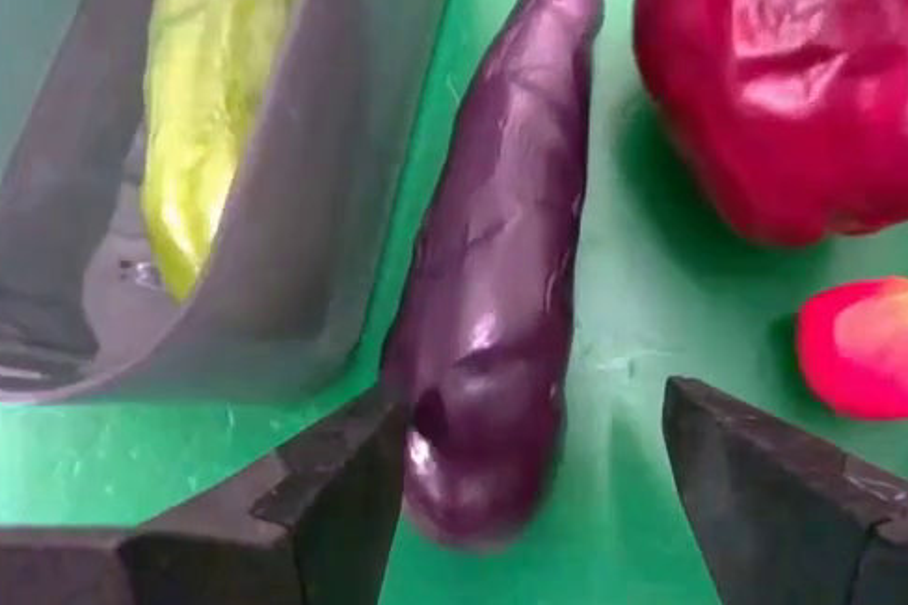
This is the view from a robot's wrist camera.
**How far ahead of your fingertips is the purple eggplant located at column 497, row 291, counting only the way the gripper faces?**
The purple eggplant located at column 497, row 291 is 1.3 centimetres ahead.

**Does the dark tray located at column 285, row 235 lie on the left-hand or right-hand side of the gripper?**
I'm going with left.

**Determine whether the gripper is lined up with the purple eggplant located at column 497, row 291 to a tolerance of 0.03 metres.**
yep

